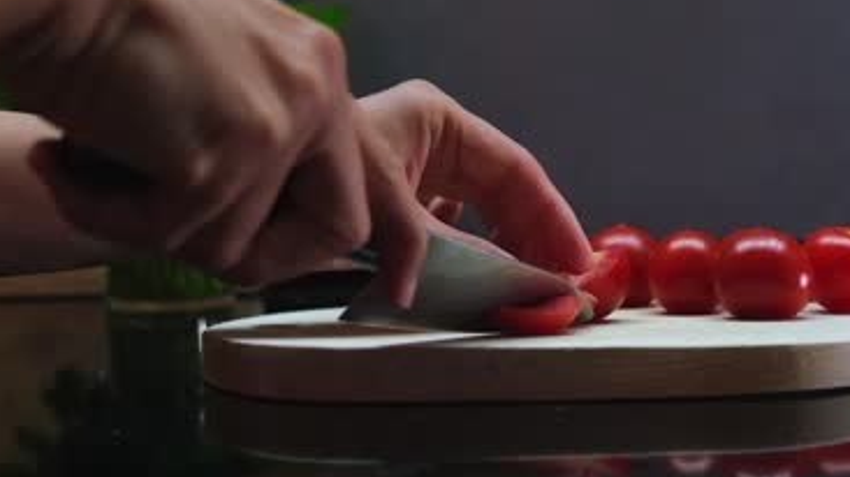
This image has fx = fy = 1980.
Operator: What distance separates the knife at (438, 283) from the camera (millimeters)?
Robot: Approx. 646 mm
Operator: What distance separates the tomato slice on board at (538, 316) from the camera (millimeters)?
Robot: Approx. 662 mm
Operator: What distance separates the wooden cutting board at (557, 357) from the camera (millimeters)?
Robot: Approx. 643 mm
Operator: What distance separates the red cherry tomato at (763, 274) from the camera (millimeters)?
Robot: Approx. 736 mm
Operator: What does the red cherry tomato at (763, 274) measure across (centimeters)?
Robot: Approx. 3.6 cm
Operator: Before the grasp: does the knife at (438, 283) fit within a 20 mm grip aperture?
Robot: No
